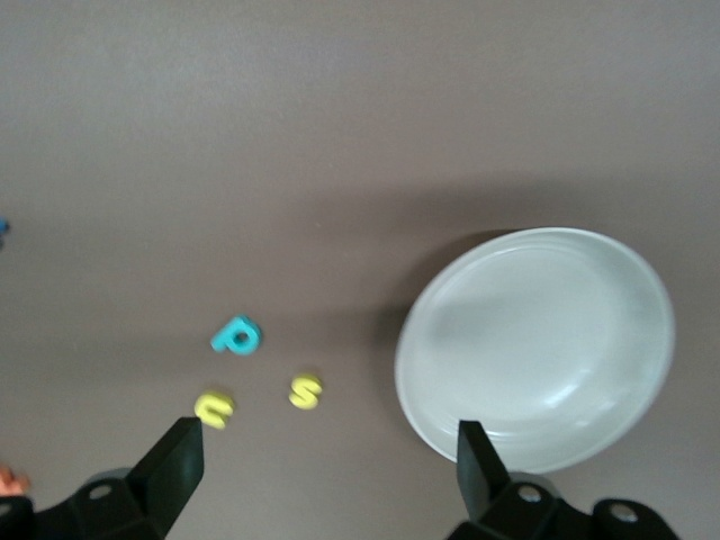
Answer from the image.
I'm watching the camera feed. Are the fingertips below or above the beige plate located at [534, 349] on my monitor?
Below.
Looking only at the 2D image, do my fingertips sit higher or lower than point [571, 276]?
Lower.
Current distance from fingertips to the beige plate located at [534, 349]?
0.215 meters.
